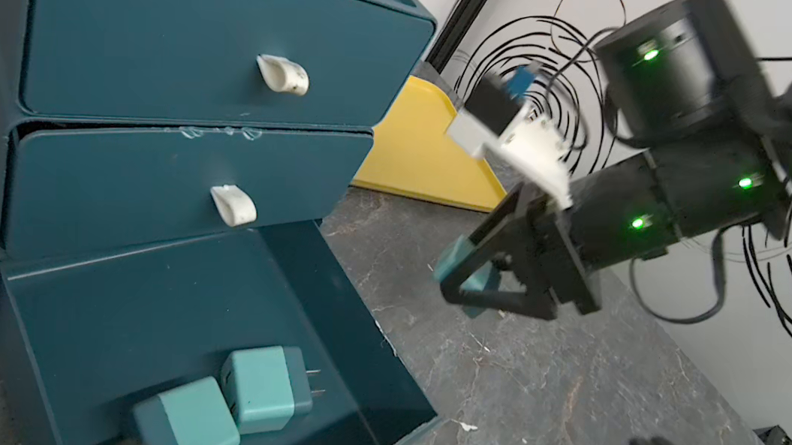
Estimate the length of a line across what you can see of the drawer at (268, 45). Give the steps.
Physical size: about 17.8 cm
Endpoints: (30, 14), (413, 65)
Size in pixels = sqrt((413 - 30)^2 + (65 - 14)^2) = 386 px
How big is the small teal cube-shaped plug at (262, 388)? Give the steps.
Physical size: about 4.9 cm
Endpoints: (225, 394), (307, 383)
Size in pixels = sqrt((307 - 225)^2 + (394 - 383)^2) = 83 px
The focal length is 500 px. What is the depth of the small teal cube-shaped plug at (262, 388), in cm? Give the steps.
Depth = focal length * physical size / size in pixels = 500 * 4.9 / 83 = 29.5 cm
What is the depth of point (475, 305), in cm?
35.5
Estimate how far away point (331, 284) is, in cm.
35.4
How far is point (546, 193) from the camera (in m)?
0.327
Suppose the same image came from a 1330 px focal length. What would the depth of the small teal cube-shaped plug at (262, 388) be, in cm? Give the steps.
Depth = focal length * physical size / size in pixels = 1330 * 4.9 / 83 = 78.5 cm
